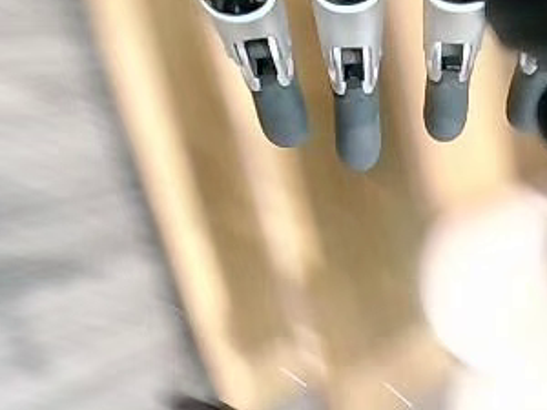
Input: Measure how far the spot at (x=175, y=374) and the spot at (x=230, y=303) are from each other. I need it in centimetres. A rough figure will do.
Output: 16
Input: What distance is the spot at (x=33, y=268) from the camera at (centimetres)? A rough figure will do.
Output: 61
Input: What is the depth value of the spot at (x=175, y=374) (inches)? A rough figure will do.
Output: 27
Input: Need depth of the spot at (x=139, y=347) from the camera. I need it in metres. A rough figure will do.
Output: 0.65
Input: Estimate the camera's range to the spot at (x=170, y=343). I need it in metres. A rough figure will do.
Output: 0.68
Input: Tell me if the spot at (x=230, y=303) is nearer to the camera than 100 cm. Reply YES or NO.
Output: YES
